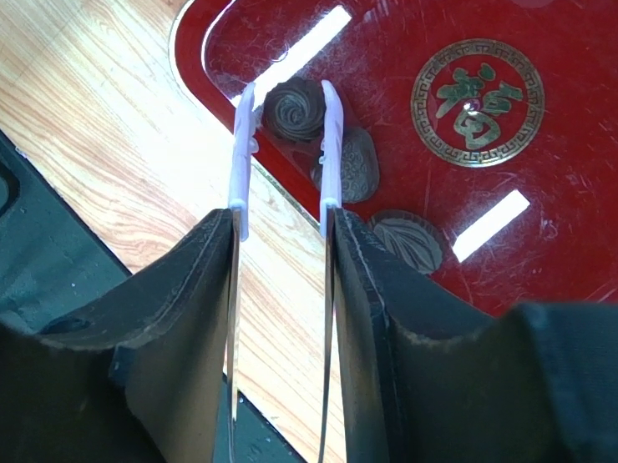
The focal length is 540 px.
Q: how far are the fingertips from the red tray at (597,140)? Give it in centimetres. 15.6 cm
How much farther forward along the approach axis is the round swirled chocolate at (292,113) than the fingertips? Give it in centimetres. 9.0 cm
how far left or right do the fingers have to go to be in line with the round swirled chocolate at (292,113)
Give it in centimetres. right by 0.6 cm
